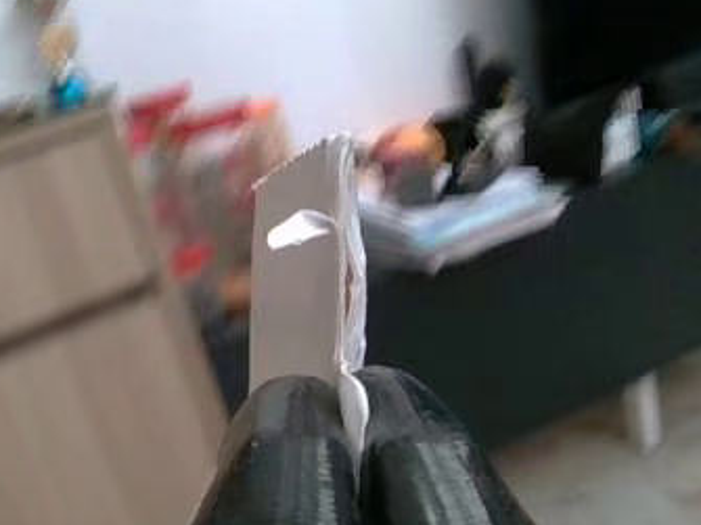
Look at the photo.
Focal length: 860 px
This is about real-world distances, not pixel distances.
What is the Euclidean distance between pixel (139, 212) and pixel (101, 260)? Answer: About 5.9cm
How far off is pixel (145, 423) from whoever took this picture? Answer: About 84.9cm
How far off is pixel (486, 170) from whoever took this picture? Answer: About 121.5cm
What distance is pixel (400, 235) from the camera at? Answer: About 112.8cm
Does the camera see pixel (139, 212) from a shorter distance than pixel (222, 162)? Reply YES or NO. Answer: YES
